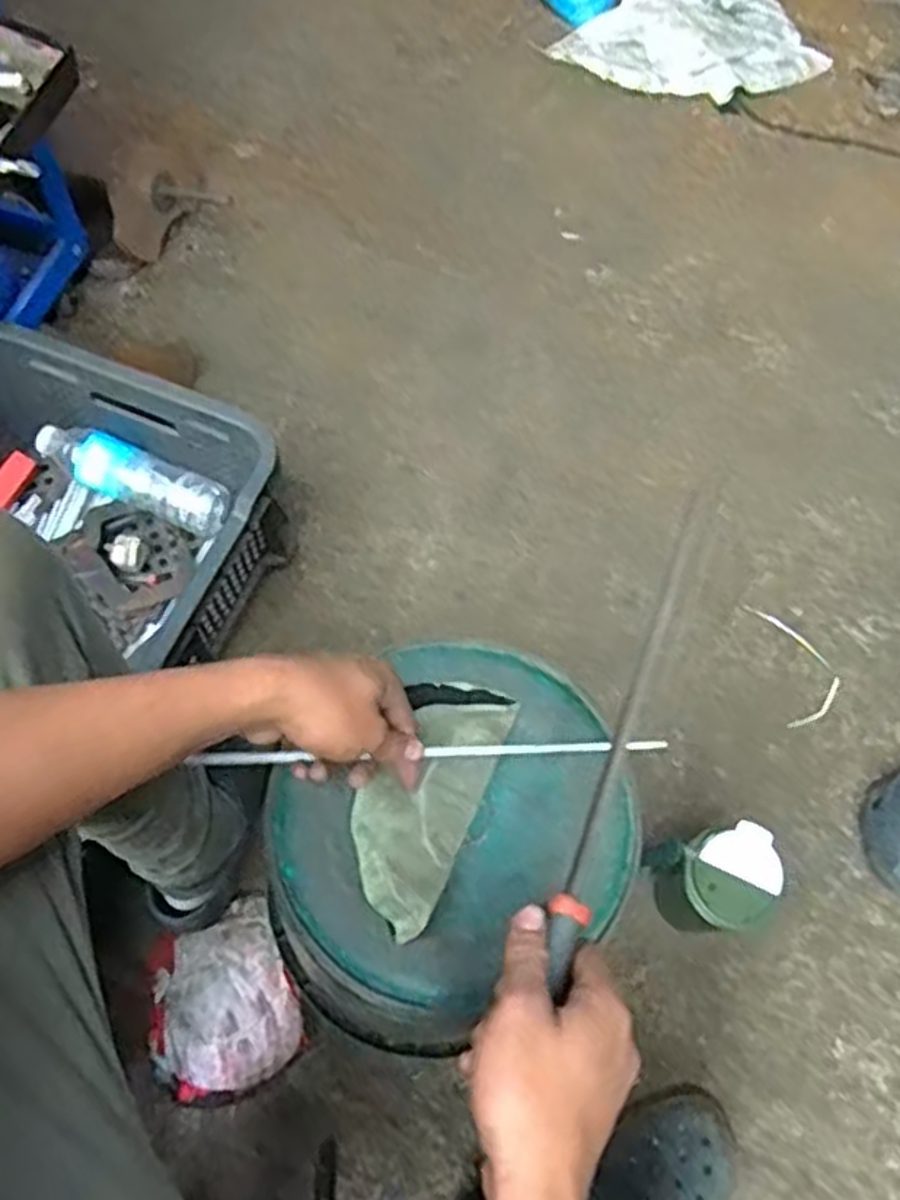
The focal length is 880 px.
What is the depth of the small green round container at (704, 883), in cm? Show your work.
Edge pixels: (641, 865), (783, 865)
Real size ≈ 13.4 cm
Apparent size = 783 - 641 = 142 px
Distance = focal length · real size / apparent size = 880 · 13.4 / 142 = 83.0 cm
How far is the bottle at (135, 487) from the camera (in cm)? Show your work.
Edge pixels: (36, 434), (225, 518)
Real size ≈ 22.7 cm
Apparent size = √((225 - 36)² + (518 - 434)²) = 207 px
Distance = focal length · real size / apparent size = 880 · 22.7 / 207 = 96.5 cm
